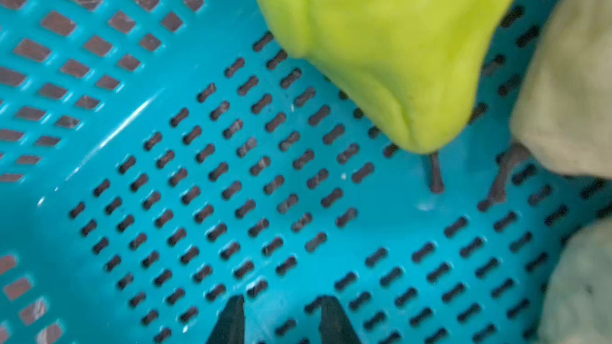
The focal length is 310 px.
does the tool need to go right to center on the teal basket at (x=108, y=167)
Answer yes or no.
No.
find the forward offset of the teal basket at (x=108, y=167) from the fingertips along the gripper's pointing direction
49 mm more.
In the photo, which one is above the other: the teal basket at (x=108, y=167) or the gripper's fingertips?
In the photo, the teal basket at (x=108, y=167) is above the gripper's fingertips.
